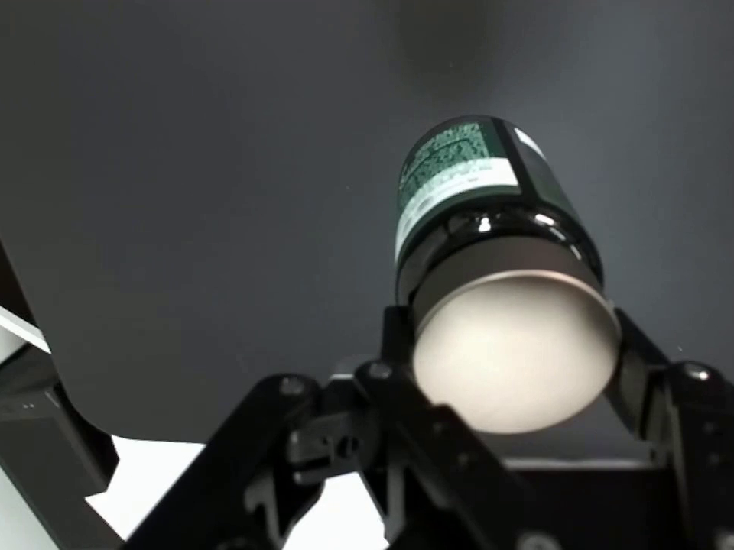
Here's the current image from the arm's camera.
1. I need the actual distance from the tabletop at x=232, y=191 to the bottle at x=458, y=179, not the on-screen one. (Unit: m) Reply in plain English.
About 0.285 m.
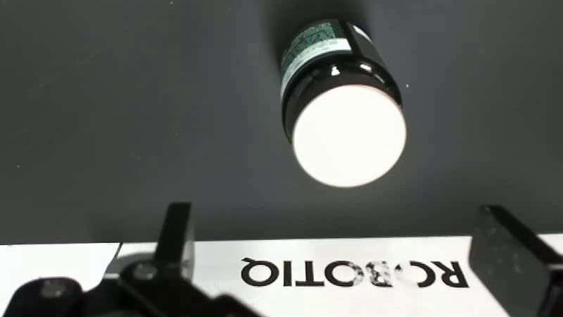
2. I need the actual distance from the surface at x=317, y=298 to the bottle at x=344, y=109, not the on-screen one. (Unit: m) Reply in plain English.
About 0.175 m.
